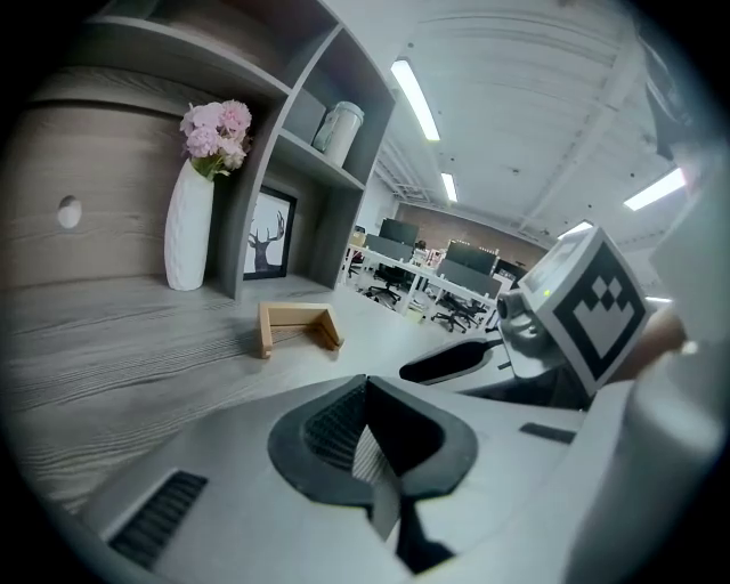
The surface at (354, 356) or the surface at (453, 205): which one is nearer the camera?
The surface at (354, 356)
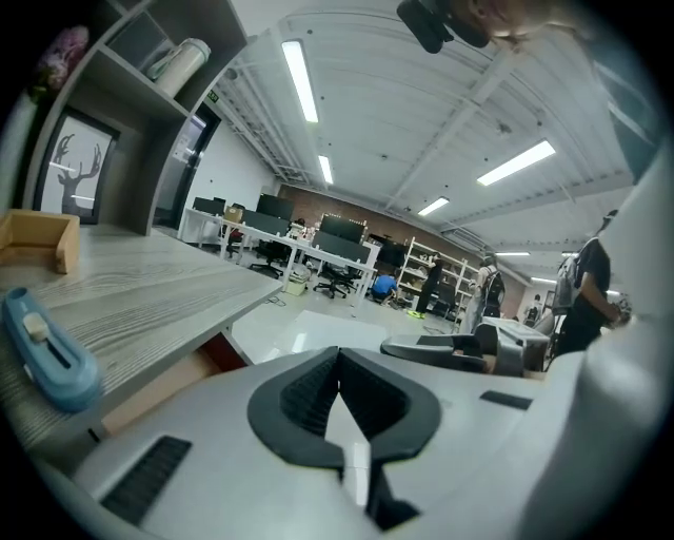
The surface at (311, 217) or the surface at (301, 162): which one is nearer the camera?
The surface at (301, 162)
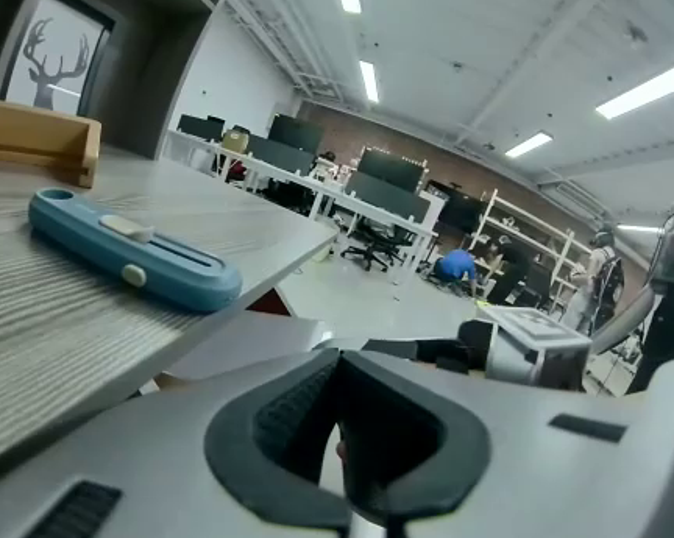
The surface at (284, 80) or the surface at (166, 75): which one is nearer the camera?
The surface at (166, 75)
